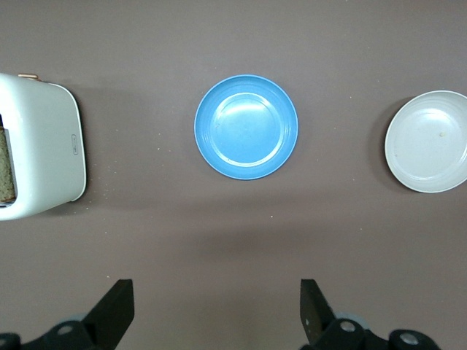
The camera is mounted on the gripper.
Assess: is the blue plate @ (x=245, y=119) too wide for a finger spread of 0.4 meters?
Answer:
No.
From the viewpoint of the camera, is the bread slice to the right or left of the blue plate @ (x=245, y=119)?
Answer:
left
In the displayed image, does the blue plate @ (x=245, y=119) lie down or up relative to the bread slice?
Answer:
up
